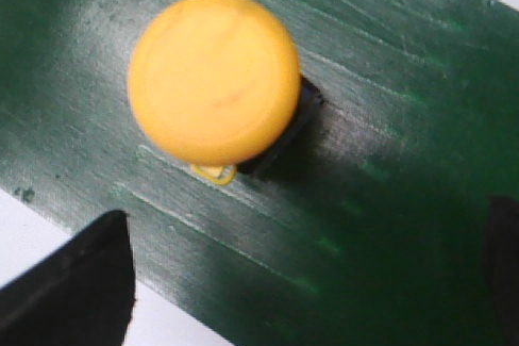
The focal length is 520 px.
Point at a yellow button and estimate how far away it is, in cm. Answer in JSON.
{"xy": [215, 82], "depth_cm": 10.8}
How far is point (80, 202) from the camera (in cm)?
18.5
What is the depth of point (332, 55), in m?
0.186
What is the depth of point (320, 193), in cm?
18.0
